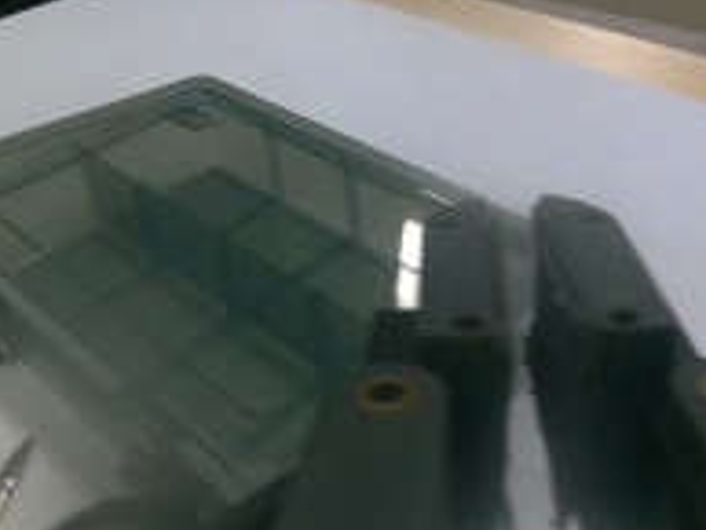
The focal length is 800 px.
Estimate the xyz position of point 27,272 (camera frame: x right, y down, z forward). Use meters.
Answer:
(-0.129, 0.002, 0.337)

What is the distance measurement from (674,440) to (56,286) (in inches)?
11.79

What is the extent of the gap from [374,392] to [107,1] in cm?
57.4

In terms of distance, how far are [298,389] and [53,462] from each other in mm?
78

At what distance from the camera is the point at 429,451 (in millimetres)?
62

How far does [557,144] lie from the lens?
15.20 inches

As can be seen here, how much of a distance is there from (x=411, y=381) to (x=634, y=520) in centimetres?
2.7

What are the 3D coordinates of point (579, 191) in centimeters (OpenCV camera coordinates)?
(10.4, -3.4, 35.3)

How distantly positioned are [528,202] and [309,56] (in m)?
0.198

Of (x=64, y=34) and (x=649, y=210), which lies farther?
(x=64, y=34)

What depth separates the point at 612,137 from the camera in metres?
0.389

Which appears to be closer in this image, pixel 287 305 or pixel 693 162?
pixel 287 305

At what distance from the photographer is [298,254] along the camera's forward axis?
0.330 metres

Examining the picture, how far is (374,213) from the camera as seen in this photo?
322 mm

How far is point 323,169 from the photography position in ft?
1.091

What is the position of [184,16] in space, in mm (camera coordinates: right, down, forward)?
(-112, -169, 546)

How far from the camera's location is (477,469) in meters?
0.078

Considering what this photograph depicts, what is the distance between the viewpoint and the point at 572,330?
0.252 feet

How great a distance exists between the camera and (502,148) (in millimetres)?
387

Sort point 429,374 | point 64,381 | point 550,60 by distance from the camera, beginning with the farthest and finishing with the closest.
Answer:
point 550,60
point 64,381
point 429,374

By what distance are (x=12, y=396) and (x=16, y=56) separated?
30.0 centimetres

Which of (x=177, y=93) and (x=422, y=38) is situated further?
(x=422, y=38)

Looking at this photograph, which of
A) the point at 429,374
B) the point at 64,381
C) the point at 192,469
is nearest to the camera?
the point at 429,374
